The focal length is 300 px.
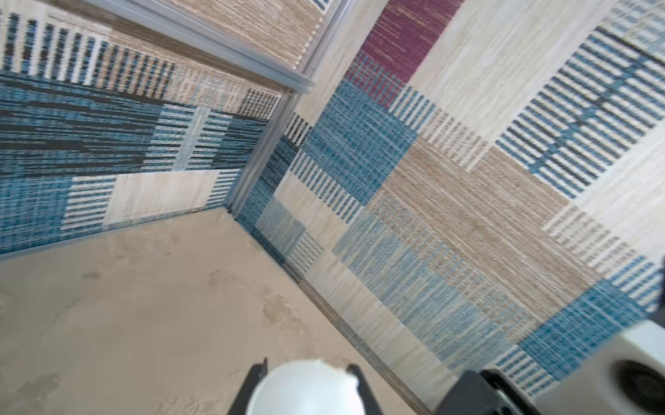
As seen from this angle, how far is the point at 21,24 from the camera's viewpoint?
0.948ft

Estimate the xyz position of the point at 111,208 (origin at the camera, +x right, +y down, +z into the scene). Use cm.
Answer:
(-41.3, 0.1, 53.0)

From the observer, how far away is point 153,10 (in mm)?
336

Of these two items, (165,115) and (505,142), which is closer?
(165,115)

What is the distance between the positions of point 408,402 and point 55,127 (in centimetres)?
83.1

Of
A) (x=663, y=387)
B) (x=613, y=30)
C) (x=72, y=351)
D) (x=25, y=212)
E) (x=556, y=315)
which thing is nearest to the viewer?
(x=663, y=387)

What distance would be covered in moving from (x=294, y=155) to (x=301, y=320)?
0.380 meters

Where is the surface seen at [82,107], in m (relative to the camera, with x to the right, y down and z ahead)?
(-0.344, -0.129, 0.388)

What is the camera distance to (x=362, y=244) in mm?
741

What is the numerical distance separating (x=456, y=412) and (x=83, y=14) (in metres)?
0.492

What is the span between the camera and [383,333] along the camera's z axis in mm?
752

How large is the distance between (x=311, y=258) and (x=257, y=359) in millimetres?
314

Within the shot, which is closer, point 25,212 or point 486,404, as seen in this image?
point 486,404

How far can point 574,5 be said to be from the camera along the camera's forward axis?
1.747ft

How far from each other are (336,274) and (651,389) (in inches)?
26.33

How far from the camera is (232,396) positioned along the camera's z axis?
1.487 feet

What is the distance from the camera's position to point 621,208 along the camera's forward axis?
0.551 m

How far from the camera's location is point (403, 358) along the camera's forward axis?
2.436 feet

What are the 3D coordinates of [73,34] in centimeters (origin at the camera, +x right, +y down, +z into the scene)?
(-30.3, -19.0, 33.0)

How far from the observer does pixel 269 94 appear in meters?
0.696

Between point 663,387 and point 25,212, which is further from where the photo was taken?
point 25,212

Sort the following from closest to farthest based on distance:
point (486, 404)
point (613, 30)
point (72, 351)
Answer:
point (486, 404) → point (72, 351) → point (613, 30)

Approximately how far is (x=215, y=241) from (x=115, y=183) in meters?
0.240
